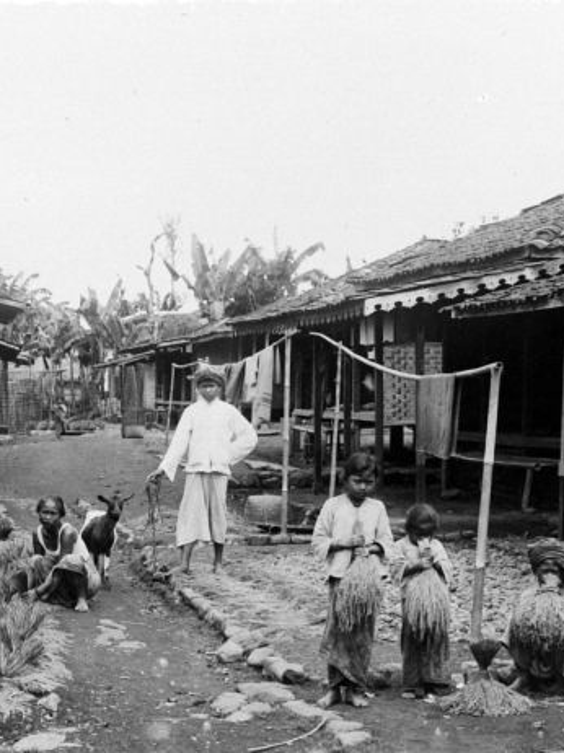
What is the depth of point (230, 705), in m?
5.430
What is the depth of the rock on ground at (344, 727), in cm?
499.6
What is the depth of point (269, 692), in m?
5.613
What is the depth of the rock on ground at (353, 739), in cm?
482.0
